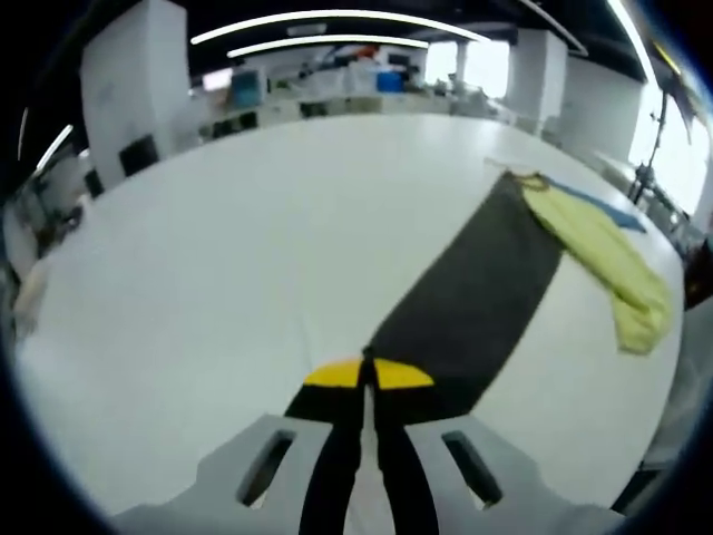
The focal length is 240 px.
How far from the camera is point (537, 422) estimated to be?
0.347ft

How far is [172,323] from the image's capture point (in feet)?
0.540

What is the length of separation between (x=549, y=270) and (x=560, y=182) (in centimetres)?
41.8

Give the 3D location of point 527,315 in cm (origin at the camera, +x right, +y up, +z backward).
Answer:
(14.7, -5.0, -17.4)

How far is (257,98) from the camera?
1.537 m

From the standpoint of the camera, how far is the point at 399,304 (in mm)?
185

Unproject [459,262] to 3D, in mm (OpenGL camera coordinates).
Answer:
(93, -1, -221)

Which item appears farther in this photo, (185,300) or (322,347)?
(185,300)

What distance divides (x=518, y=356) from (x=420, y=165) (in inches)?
14.14

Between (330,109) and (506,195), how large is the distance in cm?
467.9

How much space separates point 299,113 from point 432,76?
3955 millimetres

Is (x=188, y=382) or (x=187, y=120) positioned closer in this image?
(x=188, y=382)

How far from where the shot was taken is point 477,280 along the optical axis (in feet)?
0.665

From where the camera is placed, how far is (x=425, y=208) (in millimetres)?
294

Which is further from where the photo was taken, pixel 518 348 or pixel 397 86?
pixel 397 86

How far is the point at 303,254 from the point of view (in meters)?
0.232

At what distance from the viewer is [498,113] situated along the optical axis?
2137 mm
